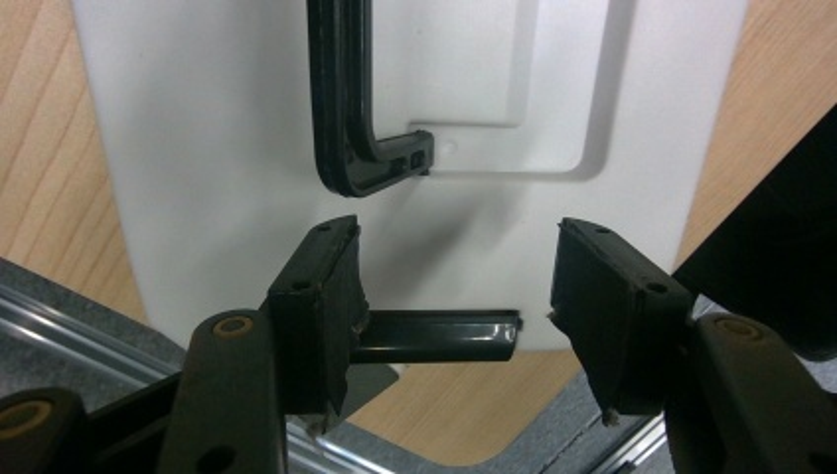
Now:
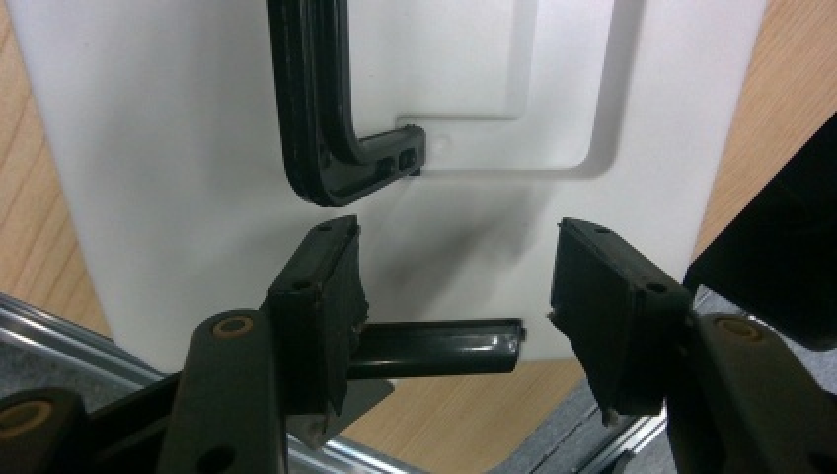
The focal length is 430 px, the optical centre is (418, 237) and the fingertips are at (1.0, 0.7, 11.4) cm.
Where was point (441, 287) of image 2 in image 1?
[444, 278]
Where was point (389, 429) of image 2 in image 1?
[394, 416]
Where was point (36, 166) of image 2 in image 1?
[82, 161]
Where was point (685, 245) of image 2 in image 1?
[671, 244]
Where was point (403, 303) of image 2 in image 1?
[408, 291]
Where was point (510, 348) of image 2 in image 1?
[507, 338]
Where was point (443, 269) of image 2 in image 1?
[446, 262]
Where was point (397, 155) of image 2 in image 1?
[409, 156]
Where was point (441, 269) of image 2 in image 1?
[444, 262]
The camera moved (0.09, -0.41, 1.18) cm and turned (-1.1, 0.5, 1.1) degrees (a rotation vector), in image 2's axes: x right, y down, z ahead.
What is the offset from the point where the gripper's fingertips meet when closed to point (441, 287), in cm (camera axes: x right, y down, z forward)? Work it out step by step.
Same point in image 1: (444, 278)
Lens distortion: small
Corrected for the turn = (444, 278) rotated by (1.1, -0.5, -1.1) degrees = (441, 269)
Shift in y = 269 − 287 = -18 px
Pixels from centre = 269 − 237 = 32 px
Depth = (focal length × move down − pixels from centre × move ahead) / shift = (430 × (-0.41) − 32 × 1.18) / (-18) = (-176.3 − 37.76) / (-18) = -214.06 / (-18) = 11.9 cm
Right of the camera = (x − centre x) × depth / focal length = (441 − 418) × 11.9 / 430 = 0.6 cm
Down from the camera = (y − centre y) × depth / focal length = (287 − 237) × 11.9 / 430 = 1.4 cm
Offset = (right, down, depth) − fingertips = (0.6, 1.4, 11.9) − (1.0, 0.7, 11.4) = (-0.4, 0.7, 0.5) cm
Between the fingers? yes
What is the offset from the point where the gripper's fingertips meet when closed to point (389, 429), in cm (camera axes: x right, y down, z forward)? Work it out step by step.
Same point in image 1: (394, 416)
Lens distortion: small
Corrected for the turn = (394, 416) rotated by (1.1, -0.5, -1.1) degrees = (394, 407)
Shift in y = 407 − 429 = -22 px
Pixels from centre = 407 − 237 = 170 px
Depth = (focal length × move down − pixels from centre × move ahead) / shift = (430 × (-0.41) − 170 × 1.18) / (-22) = (-176.3 − 200.6) / (-22) = -376.9 / (-22) = 17.1 cm
Right of the camera = (x − centre x) × depth / focal length = (389 − 418) × 17.1 / 430 = -1.2 cm
Down from the camera = (y − centre y) × depth / focal length = (429 − 237) × 17.1 / 430 = 7.6 cm
Offset = (right, down, depth) − fingertips = (-1.2, 7.6, 17.1) − (1.0, 0.7, 11.4) = (-2.2, 6.9, 5.7) cm
Between the fingers? no
